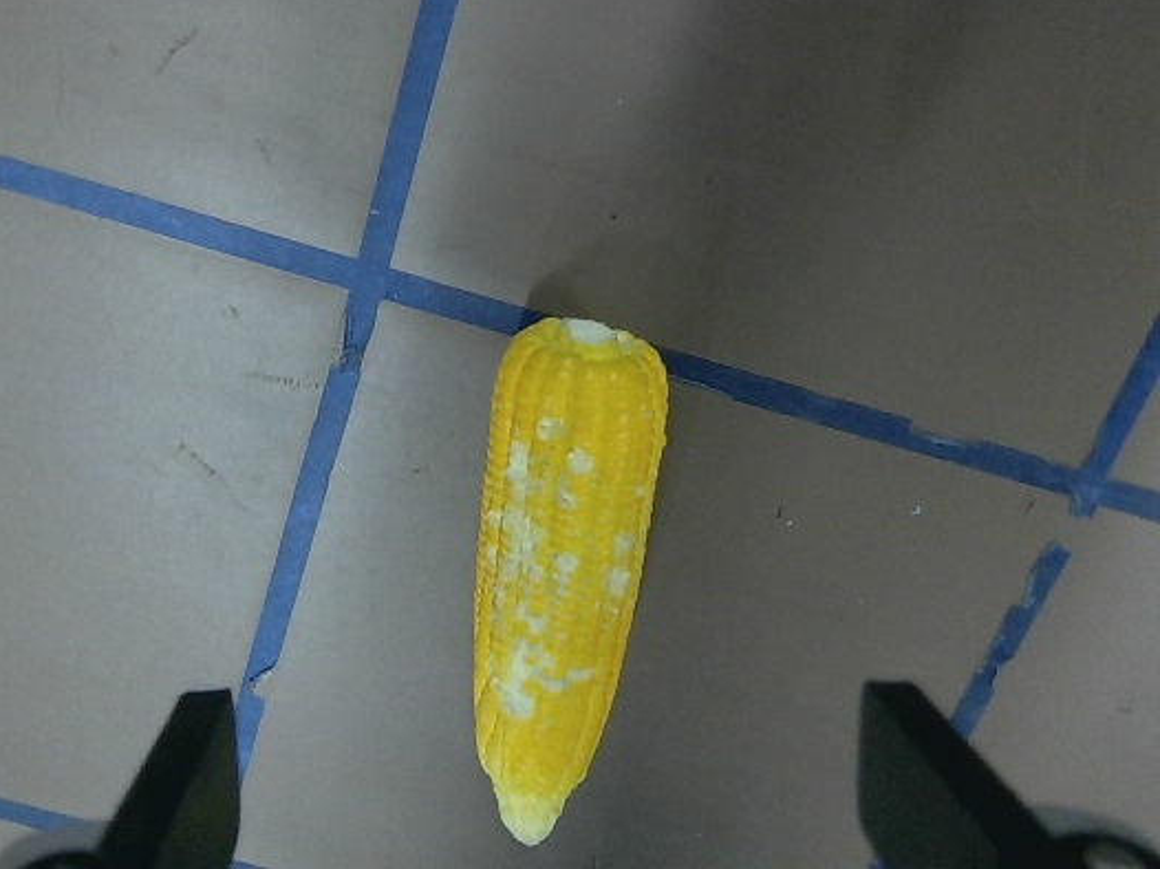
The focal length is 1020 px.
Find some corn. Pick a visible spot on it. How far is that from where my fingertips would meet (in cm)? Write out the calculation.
Where the fingertips would meet: pixel (539, 710), depth ≈ 16.0 cm
Corn: pixel (578, 393), depth ≈ 25.6 cm
Forward = object depth - fingertip depth = 25.6 - 16.0 = 9.6 cm
Right of the fingertips ≈ 1.7 cm
Down from the fingertips ≈ -4.5 cm
Straight-line distance = √(forward² + right² + down²) = √(9.6² + 1.7² + (-4.5)²) = 10.7 cm
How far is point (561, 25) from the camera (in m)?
0.265
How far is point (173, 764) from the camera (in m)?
0.124
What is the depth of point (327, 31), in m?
0.266
